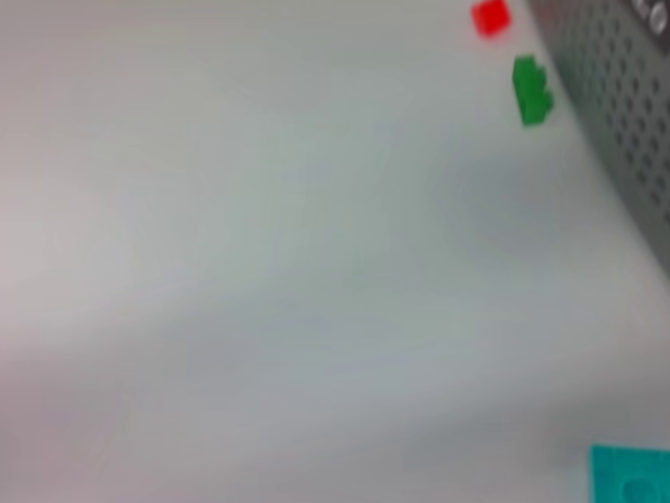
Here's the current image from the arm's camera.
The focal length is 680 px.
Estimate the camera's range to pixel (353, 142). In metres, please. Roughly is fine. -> approx. 0.34 metres
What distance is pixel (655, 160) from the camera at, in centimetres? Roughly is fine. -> approx. 25 centimetres
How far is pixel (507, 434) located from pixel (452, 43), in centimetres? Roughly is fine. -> approx. 21 centimetres
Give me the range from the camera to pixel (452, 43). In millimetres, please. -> approx. 365 millimetres
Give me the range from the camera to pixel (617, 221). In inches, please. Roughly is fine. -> approx. 12 inches
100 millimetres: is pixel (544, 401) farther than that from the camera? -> yep
